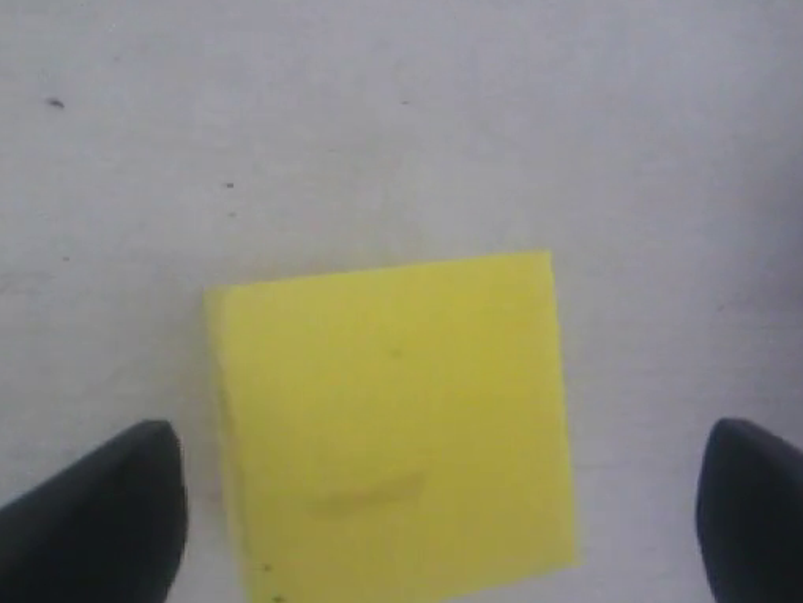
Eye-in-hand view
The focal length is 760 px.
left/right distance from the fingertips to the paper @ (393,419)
Left by 0.8 cm.
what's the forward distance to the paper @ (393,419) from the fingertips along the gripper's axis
1.1 cm.
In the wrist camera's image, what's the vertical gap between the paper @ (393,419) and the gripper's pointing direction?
Up by 0.9 cm.
